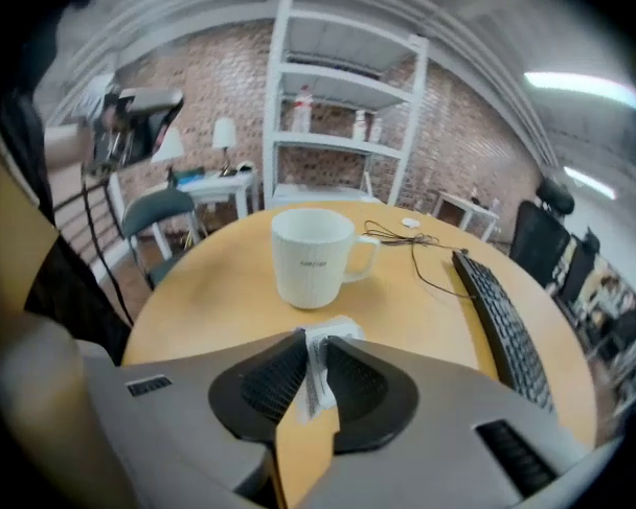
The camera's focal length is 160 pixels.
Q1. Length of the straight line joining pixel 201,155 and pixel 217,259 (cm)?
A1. 175.3 cm

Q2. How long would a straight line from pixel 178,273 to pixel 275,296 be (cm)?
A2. 17.2 cm

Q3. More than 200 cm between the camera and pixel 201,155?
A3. no

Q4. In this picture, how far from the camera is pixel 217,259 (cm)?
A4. 24.0 cm

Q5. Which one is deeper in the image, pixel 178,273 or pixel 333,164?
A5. pixel 333,164

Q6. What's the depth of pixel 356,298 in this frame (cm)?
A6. 19.6 cm

